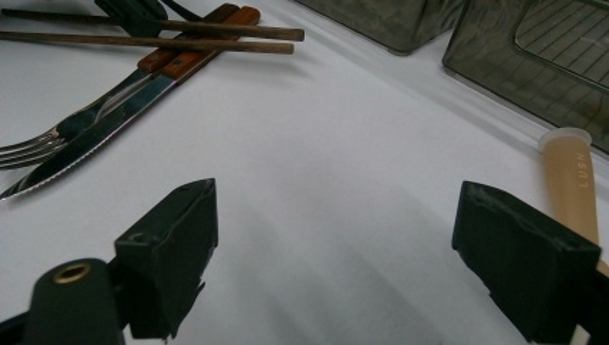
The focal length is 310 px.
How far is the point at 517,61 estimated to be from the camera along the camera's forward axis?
0.172m

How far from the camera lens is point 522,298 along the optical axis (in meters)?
0.072

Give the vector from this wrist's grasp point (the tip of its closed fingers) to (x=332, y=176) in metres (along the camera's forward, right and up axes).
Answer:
(0.045, 0.005, 0.007)

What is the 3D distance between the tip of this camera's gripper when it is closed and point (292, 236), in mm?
34

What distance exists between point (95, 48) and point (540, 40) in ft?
0.937

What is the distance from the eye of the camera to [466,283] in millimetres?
124

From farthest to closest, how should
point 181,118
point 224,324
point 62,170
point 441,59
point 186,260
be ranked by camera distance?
1. point 441,59
2. point 181,118
3. point 62,170
4. point 224,324
5. point 186,260

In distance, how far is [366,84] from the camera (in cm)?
20.3

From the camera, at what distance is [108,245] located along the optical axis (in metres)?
0.134

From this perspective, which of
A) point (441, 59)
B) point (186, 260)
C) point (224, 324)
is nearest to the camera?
point (186, 260)

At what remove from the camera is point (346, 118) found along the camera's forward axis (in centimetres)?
18.3

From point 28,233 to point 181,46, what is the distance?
13.8cm

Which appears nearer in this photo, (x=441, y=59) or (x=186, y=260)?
(x=186, y=260)

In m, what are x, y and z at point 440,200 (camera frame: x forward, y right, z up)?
(0.149, 0.065, -0.013)

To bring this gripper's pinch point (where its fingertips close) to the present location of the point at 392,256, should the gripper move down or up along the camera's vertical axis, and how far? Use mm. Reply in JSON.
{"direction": "down", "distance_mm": 27}

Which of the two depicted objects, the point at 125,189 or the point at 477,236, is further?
the point at 125,189

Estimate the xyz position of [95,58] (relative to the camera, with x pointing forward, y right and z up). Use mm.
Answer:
(219, -148, 82)

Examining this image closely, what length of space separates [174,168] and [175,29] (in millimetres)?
114

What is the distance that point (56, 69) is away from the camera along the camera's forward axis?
0.211 meters

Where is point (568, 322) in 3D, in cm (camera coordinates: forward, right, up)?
(6.5, 5.6, -3.1)

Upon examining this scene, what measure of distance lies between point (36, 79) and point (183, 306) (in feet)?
0.727

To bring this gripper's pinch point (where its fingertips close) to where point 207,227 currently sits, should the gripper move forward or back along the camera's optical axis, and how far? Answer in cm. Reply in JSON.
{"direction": "back", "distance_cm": 3.0}

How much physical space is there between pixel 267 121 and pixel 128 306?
13.4 cm

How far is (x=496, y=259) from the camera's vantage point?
0.080 meters

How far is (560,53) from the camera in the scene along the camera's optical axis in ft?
0.513

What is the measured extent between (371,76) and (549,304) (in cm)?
17.0
